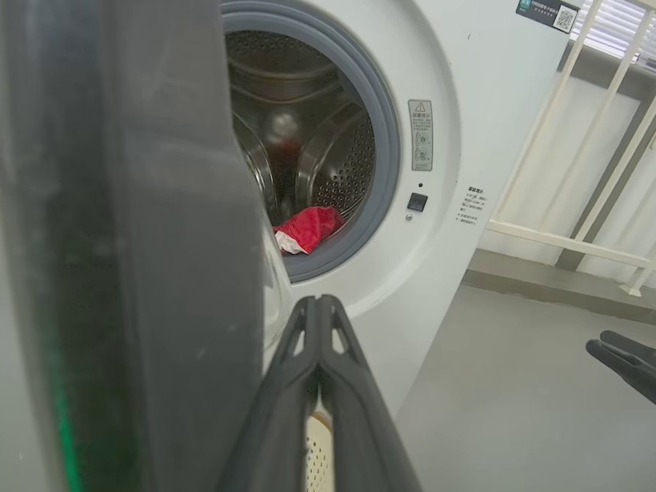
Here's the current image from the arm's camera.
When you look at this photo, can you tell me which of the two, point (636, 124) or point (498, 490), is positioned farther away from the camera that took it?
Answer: point (636, 124)
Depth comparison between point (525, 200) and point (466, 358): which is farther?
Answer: point (525, 200)
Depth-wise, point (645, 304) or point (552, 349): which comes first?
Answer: point (552, 349)
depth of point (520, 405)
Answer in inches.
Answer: 34.4
